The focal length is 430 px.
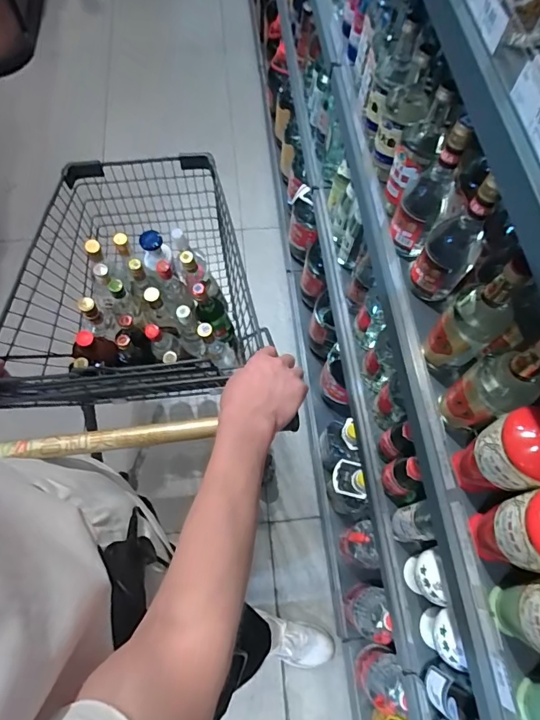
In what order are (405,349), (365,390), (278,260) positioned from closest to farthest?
(405,349)
(365,390)
(278,260)

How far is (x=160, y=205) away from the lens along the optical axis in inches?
46.43

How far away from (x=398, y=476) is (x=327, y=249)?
64.6cm

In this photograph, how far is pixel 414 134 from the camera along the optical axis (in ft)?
2.166

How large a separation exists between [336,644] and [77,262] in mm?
1188

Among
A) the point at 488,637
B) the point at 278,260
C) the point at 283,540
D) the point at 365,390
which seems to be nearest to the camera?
the point at 488,637

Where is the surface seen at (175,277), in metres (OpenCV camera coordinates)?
(-0.223, -0.195, 1.036)

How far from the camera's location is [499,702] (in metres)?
0.490

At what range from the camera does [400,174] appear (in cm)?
70.4

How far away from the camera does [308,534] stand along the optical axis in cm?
133.8

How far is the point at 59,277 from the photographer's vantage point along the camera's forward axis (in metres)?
0.984

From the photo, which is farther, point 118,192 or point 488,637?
point 118,192

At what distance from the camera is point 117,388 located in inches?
39.94

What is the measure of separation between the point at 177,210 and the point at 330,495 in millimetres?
897

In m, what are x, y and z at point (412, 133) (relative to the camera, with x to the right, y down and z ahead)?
(0.223, -0.353, 0.676)

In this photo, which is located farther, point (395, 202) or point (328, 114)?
point (328, 114)

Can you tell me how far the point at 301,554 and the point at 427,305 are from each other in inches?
36.33

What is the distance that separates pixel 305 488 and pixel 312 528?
0.125m

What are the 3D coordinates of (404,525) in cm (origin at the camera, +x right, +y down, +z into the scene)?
(25.5, 31.4, 80.8)

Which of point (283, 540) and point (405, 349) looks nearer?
point (405, 349)

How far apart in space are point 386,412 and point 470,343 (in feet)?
1.270

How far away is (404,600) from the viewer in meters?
0.804

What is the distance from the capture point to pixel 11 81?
6.874 feet
